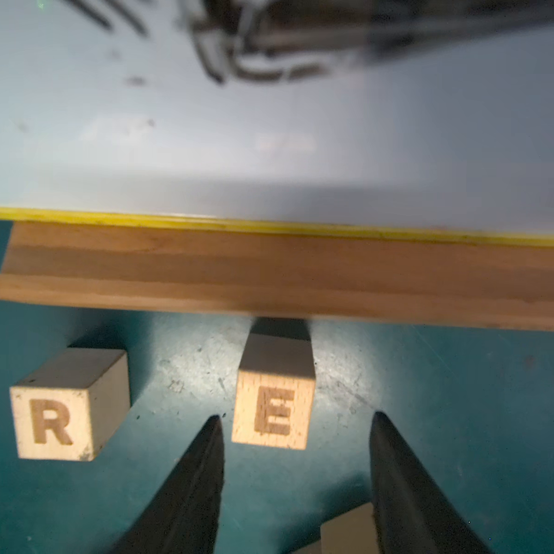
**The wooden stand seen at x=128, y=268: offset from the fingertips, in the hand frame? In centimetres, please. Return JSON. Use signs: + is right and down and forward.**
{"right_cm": -4.7, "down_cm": -5.1, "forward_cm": 1.1}

